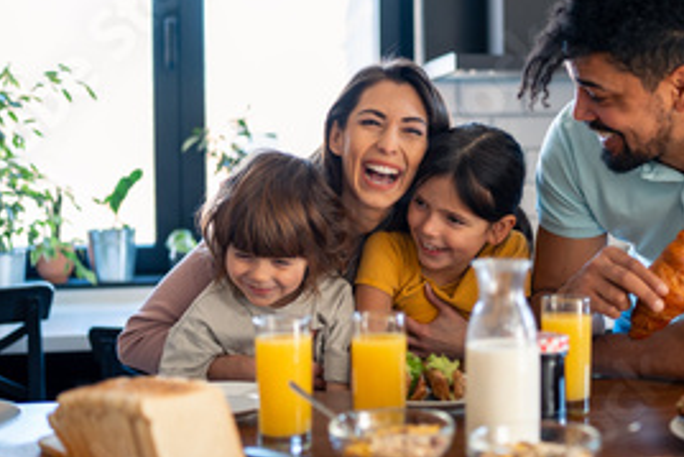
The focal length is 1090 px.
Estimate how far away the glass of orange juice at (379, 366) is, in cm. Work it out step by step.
Opposite edges: (379, 313), (380, 409)
True size ≈ 12.9 cm
Size in the image = √((380 − 379)² + (409 − 313)²) = 96 px
Depth = focal length × true size / size in the image = 1090 × 12.9 / 96 = 146.5 cm
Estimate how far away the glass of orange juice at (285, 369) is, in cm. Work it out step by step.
Opposite edges: (283, 314), (287, 451)
True size ≈ 17.4 cm
Size in the image = √((287 − 283)² + (451 − 314)²) = 137 px
Depth = focal length × true size / size in the image = 1090 × 17.4 / 137 = 138.4 cm
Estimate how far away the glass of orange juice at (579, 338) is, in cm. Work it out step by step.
Opposite edges: (570, 294), (570, 412)
True size ≈ 16.5 cm
Size in the image = 412 − 294 = 118 px
Depth = focal length × true size / size in the image = 1090 × 16.5 / 118 = 152.4 cm
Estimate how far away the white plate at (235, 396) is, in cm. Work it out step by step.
Opposite edges: (214, 386), (257, 386)
True size ≈ 6.2 cm
Size in the image = 257 − 214 = 43 px
Depth = focal length × true size / size in the image = 1090 × 6.2 / 43 = 157.2 cm
